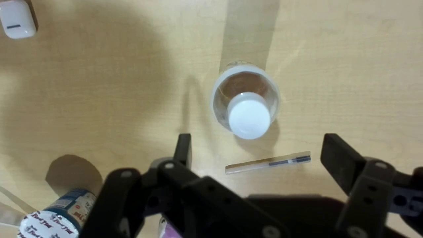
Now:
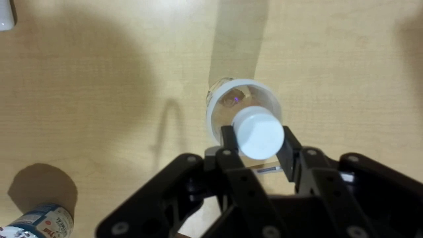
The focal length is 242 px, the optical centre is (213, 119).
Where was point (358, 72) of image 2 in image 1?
[381, 61]
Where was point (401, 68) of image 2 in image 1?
out of view
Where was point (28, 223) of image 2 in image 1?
[61, 207]
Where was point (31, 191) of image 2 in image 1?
[64, 179]
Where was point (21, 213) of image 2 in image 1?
[57, 198]
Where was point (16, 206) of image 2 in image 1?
[53, 191]
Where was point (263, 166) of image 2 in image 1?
[274, 159]
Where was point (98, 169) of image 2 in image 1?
[120, 161]
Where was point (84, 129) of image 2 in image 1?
[104, 125]
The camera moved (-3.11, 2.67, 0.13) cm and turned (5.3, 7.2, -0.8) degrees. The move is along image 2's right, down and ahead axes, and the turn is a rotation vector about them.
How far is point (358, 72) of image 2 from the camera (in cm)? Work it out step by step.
Same point in image 1: (381, 61)
Lens distortion: small
With the camera's turn undone = (381, 61) rotated by (-5.3, -7.2, 0.8) degrees = (338, 89)
Shift in x = 338 − 358 = -20 px
Pixels from centre = 338 − 213 = 125 px
Depth = (focal length × move right − pixels from centre × move ahead) / shift = (242 × (-3.11) − 125 × 0.13) / (-20) = (-752.62 − 16.25) / (-20) = -768.87 / (-20) = 38.4 cm
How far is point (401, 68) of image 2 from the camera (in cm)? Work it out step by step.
Same point in image 1: out of view, so can't triangulate
Depth ≈ 39.0 cm
